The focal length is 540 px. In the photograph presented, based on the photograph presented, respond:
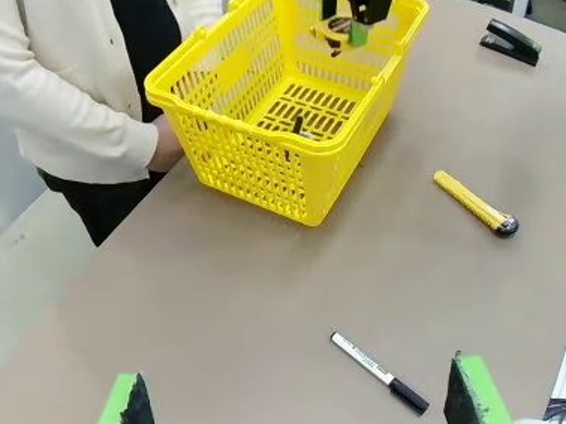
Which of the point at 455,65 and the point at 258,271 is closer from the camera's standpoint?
the point at 258,271

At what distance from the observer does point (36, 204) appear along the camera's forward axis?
196.9 cm

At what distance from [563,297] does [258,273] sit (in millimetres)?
398

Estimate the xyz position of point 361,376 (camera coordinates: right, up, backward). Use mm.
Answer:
(88, -184, -584)

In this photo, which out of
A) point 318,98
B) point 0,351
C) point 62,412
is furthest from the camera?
point 0,351

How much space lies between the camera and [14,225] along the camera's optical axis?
6.257 feet

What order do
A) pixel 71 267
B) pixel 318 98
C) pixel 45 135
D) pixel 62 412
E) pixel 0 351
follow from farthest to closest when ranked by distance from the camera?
pixel 71 267 → pixel 0 351 → pixel 318 98 → pixel 45 135 → pixel 62 412

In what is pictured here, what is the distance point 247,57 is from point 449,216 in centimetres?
37.5

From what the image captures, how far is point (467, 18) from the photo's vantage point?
104.2 centimetres

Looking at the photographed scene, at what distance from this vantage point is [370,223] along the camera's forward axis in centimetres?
71.7

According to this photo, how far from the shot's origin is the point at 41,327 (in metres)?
0.630

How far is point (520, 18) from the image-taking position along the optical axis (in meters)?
1.046

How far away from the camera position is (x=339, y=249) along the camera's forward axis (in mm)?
693

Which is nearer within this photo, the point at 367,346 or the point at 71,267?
the point at 367,346

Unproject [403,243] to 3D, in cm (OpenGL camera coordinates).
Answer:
(15.7, -4.1, -69.5)

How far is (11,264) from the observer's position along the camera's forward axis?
1786 mm

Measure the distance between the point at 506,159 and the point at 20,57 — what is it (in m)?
0.700

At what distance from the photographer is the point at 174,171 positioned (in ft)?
2.584

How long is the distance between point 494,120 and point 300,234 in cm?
39.4

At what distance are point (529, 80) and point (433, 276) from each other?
48.4 cm

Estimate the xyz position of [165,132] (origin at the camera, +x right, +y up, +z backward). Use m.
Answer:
(-0.176, 0.119, -0.793)

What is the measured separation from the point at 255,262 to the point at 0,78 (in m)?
0.395

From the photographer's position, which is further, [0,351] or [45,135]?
[0,351]
